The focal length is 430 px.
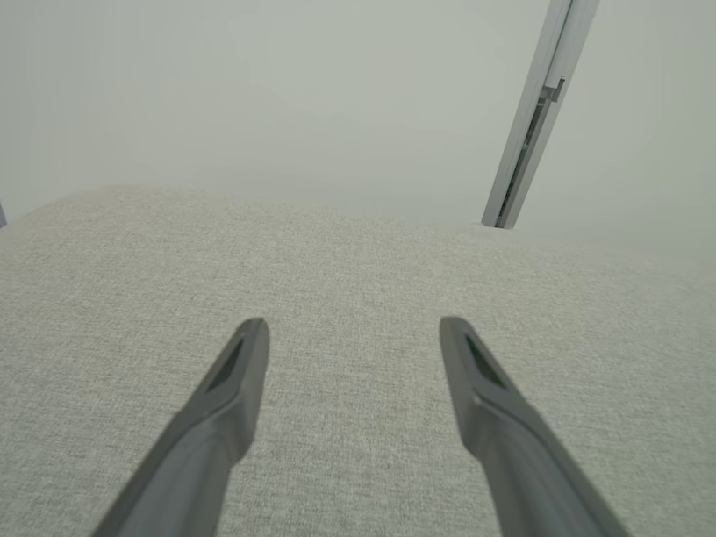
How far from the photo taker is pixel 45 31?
64.9cm

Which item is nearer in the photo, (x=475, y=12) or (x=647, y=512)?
(x=647, y=512)

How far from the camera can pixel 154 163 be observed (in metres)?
0.775

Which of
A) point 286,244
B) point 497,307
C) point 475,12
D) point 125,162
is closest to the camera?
point 497,307

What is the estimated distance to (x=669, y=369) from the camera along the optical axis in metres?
0.279

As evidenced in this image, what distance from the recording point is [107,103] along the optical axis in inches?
28.27

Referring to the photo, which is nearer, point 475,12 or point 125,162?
point 475,12

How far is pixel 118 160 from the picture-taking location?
0.774m

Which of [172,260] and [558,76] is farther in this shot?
[558,76]

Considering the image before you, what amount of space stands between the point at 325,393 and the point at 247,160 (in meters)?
0.619

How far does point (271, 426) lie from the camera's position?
0.688ft

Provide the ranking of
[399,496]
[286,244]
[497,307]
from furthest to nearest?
1. [286,244]
2. [497,307]
3. [399,496]

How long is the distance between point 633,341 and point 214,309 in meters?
0.287

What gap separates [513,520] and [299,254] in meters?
0.302

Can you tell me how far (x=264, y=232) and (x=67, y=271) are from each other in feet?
0.497

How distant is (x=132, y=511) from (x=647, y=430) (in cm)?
26.4

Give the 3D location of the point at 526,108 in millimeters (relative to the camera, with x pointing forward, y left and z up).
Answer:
(706, -276, 261)

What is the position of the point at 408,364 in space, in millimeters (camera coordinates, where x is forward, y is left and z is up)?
(255, -30, -57)

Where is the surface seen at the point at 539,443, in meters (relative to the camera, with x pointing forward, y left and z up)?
(0.069, -0.029, -0.028)

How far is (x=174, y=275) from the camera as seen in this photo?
30.9cm

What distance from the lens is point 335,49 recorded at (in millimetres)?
668

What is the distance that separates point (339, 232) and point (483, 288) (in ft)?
0.473

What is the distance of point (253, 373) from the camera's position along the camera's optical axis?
0.091 meters
